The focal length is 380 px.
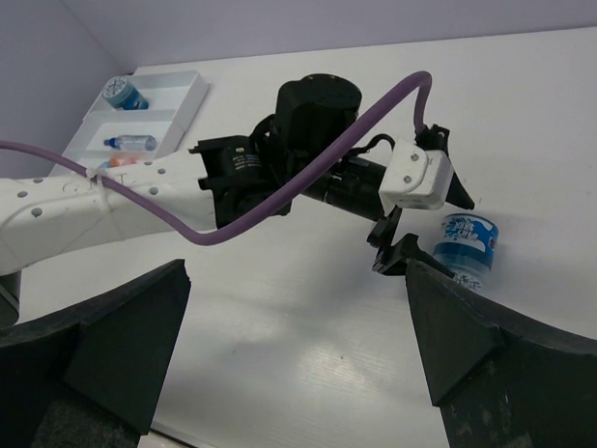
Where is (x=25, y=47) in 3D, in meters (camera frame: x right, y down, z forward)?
(-0.563, -0.364, 0.789)

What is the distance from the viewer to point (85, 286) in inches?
25.82

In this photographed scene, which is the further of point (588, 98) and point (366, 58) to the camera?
point (366, 58)

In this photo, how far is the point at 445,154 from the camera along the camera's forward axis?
0.30m

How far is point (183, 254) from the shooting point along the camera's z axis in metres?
0.61

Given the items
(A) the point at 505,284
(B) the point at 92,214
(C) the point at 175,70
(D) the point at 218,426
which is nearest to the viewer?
(B) the point at 92,214

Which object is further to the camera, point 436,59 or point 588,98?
point 436,59

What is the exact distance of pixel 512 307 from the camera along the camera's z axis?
41.4 centimetres

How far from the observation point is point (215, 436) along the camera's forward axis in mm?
460

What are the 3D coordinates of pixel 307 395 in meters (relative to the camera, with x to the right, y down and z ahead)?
(0.011, 0.202, 0.446)

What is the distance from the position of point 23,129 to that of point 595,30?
41.57 inches

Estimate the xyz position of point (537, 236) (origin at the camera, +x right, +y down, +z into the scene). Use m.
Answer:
(0.286, 0.014, 0.440)

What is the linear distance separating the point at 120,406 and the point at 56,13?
1.02 m

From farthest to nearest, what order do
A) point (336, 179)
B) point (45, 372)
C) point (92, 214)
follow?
point (336, 179) > point (92, 214) > point (45, 372)

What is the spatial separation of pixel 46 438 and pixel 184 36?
35.38 inches

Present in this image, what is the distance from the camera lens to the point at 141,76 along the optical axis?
0.87 m

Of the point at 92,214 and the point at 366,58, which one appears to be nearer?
the point at 92,214

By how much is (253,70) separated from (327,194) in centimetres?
52.3

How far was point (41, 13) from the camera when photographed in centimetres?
80.9

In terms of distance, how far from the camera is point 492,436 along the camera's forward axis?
7.7 cm

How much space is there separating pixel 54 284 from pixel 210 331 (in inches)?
13.79

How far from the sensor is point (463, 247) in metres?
0.40

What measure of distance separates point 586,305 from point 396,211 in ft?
0.80
